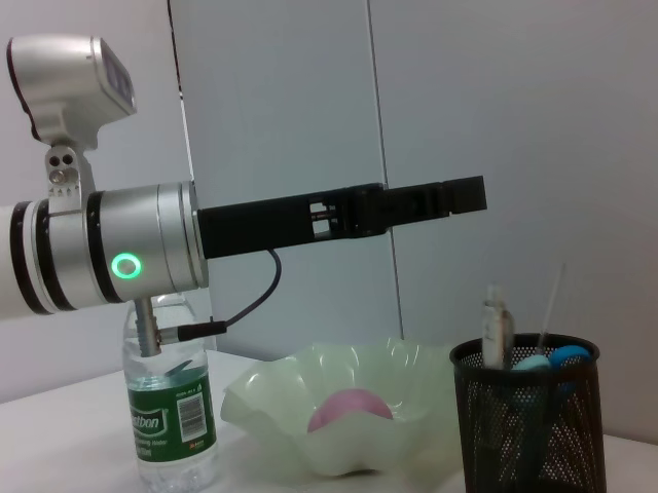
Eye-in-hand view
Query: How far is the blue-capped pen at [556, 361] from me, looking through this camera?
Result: Roughly 0.332 m
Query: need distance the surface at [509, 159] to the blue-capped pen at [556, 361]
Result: Roughly 0.218 m
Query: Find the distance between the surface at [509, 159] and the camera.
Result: Roughly 0.505 m
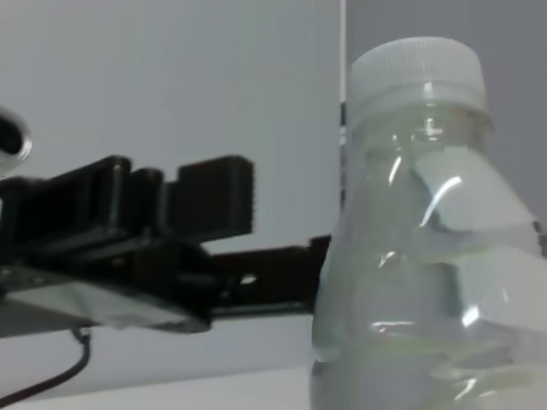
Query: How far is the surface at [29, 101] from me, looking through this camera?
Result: Roughly 0.757 m
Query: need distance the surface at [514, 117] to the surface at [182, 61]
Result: Roughly 0.314 m
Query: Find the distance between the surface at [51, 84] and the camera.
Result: Roughly 0.763 m
